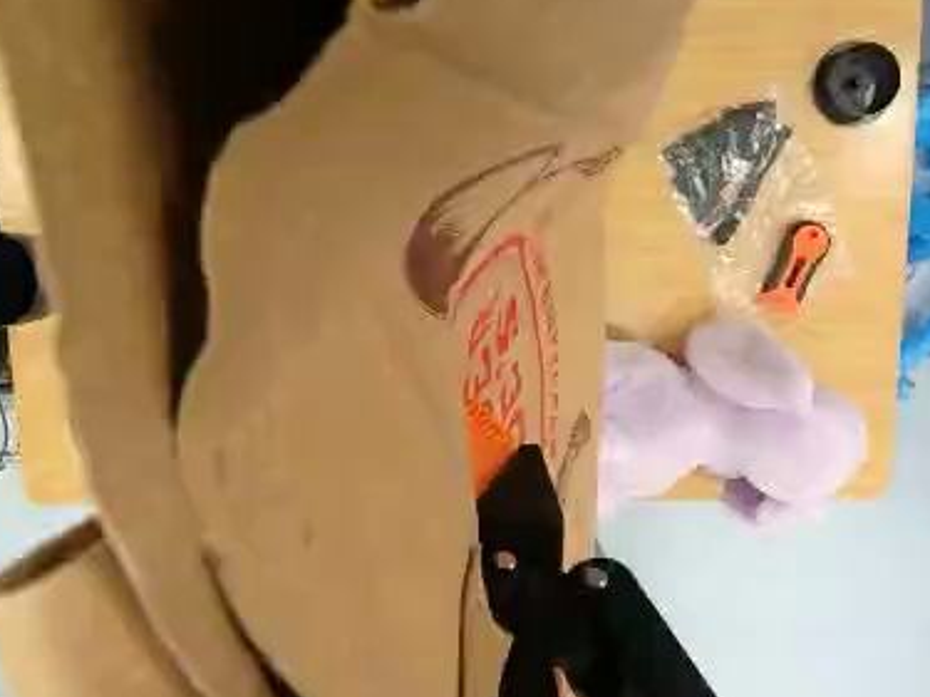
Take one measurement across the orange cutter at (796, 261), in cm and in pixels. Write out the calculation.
Actual span: about 10.9 cm
Opposite edges: (772, 311), (816, 222)
Apparent span = sqrt((816 - 772)^2 + (311 - 222)^2) = 99 px
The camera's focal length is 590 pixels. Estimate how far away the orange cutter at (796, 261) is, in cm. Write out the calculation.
Distance from the camera = focal length * actual span / apparent span = 590 * 10.9 / 99 = 65.0 cm
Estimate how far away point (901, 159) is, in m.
0.667
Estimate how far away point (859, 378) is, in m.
0.694
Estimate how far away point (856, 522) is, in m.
1.435
